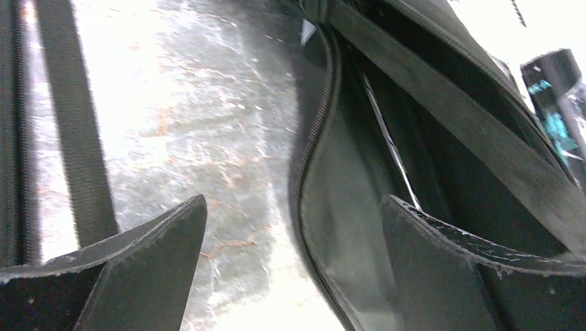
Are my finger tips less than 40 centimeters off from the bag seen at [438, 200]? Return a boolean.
true
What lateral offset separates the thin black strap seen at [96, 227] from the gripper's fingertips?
Should be 10.7 centimeters to the left.
